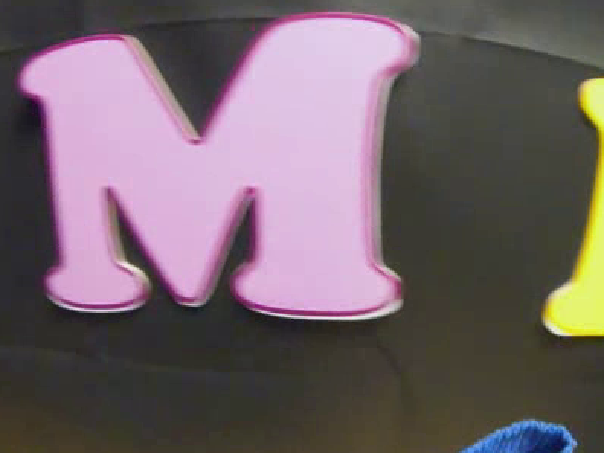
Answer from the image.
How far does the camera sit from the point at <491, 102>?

0.412m.

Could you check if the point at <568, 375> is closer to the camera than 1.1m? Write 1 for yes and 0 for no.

1

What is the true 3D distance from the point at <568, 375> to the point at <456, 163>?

0.304m.

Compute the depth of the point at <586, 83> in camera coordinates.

0.402m.

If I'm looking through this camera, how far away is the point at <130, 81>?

0.413m.

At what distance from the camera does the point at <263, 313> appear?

0.462m.

